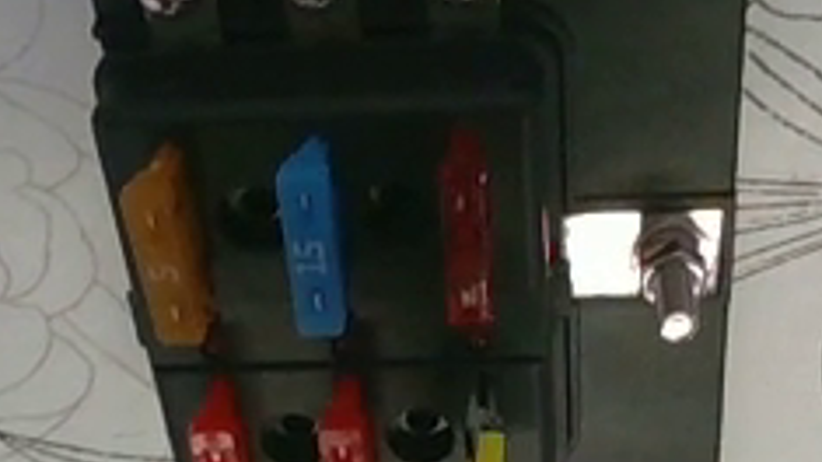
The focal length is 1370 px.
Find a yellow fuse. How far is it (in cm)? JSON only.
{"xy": [155, 204], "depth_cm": 13.6}
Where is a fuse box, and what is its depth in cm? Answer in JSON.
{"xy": [386, 110], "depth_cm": 13.5}
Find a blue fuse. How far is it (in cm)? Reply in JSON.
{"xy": [302, 180], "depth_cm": 13.3}
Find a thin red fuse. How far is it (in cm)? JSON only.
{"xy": [215, 432], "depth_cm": 15.5}
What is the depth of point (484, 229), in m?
0.14
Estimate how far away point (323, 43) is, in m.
0.14
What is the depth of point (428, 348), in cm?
15.1
